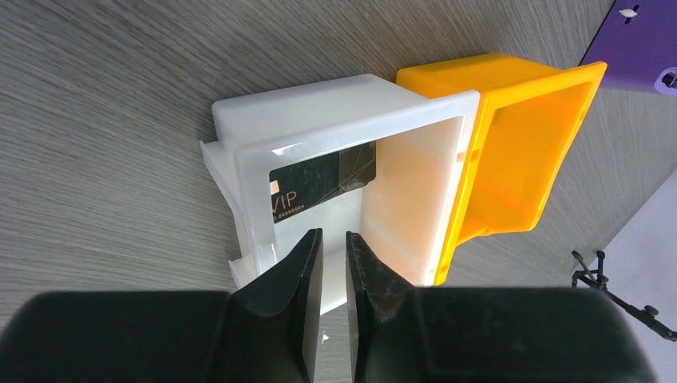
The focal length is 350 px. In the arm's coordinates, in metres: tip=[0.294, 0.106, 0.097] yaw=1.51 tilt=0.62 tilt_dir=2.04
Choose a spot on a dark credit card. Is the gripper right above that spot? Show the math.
Dark credit card: at (311, 181)
Where the gripper would land: (275, 174)
Gap right in the image: about 0.023 m
Gap up in the image: about -0.012 m
Image right, in the arm's axes = (cos(yaw), sin(yaw)) = (cos(1.51), sin(1.51)) = (0.061, 0.998)
Image up, in the arm's axes = (-sin(yaw), cos(yaw)) = (-0.998, 0.061)
Move = gap right * image right + gap up * image up = 0.023 * (0.061, 0.998) + (-0.012) * (-0.998, 0.061) = (0.013, 0.022) m
New position = tip + move = (0.294, 0.106) + (0.013, 0.022) = (0.307, 0.128) m
Length of the move = sqrt(0.013^2 + 0.022^2) = 0.026 m
Lined up (within 0.02 m)? 0.026 >= 0.02, so no
